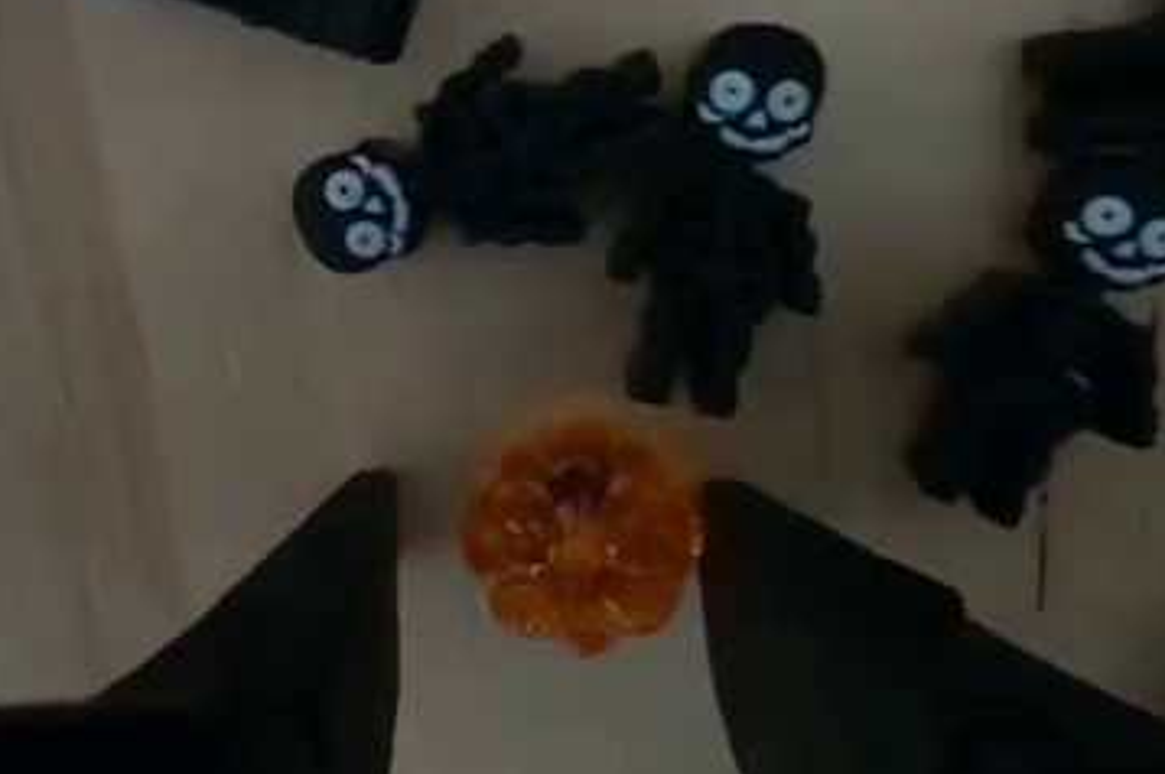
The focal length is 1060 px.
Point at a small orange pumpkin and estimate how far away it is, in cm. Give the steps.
Pixel: (577, 534)
Edge pixels: (536, 639), (627, 427)
Size in the image = √((627 − 536)² + (639 − 427)²) = 231 px
True size ≈ 2.2 cm
Depth = focal length × true size / size in the image = 1060 × 2.2 / 231 = 10.1 cm
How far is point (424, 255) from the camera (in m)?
0.101
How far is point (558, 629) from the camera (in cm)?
10.1
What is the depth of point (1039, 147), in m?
0.094
